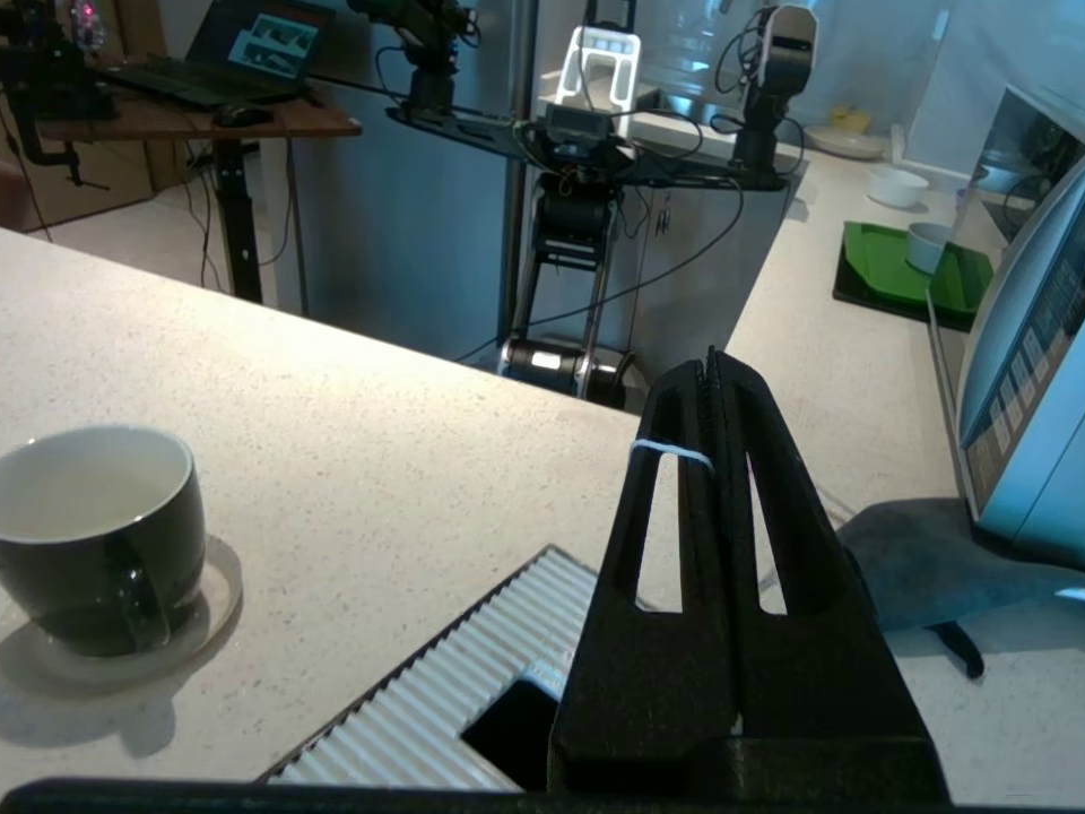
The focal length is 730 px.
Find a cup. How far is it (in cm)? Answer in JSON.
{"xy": [90, 539], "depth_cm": 31.8}
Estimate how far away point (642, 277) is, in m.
1.71
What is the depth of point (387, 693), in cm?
21.8
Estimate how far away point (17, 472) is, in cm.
35.3
